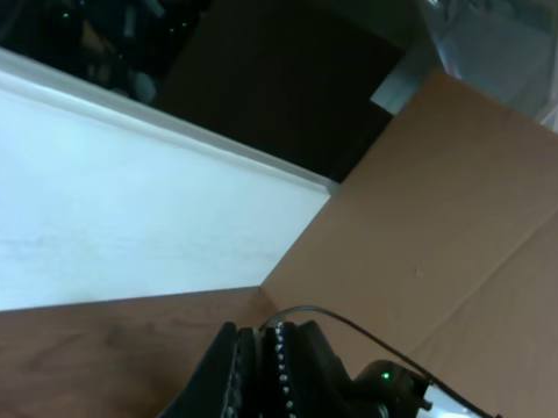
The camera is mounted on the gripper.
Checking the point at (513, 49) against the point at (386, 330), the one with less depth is the point at (386, 330).
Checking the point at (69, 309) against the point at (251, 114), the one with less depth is the point at (69, 309).
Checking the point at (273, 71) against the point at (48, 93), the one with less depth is the point at (48, 93).
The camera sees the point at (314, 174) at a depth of one hundred two centimetres.
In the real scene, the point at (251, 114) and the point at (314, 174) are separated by thirty centimetres, point to point.
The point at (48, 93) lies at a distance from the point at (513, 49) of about two hundred seven centimetres.
